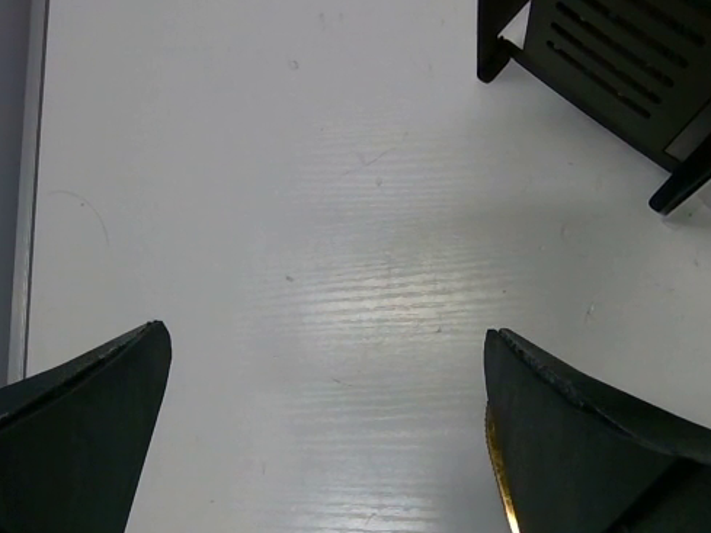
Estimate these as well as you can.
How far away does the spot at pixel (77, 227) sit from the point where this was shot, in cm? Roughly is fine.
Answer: 32 centimetres
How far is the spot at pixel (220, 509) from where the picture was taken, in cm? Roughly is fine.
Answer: 27 centimetres
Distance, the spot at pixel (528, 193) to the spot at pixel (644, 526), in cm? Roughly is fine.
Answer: 21 centimetres
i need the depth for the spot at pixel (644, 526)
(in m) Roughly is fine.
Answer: 0.07 metres
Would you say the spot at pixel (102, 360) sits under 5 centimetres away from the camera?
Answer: nope
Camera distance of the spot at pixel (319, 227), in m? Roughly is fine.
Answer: 0.29 metres
